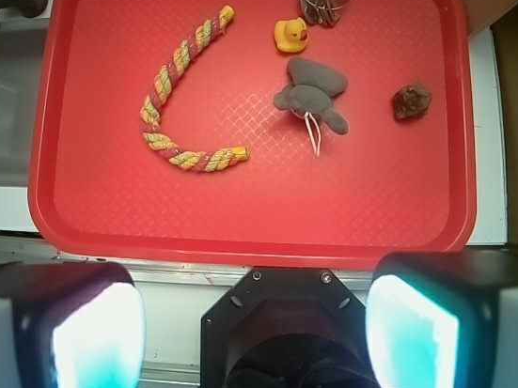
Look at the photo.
camera range to the pale tabletop at [495, 129] - 11.5 in.
camera range to the red tray at [242, 222] - 11.0 in.
range the yellow rubber duck at [290, 34] to the grey plush animal at [311, 90] - 2.6 in.
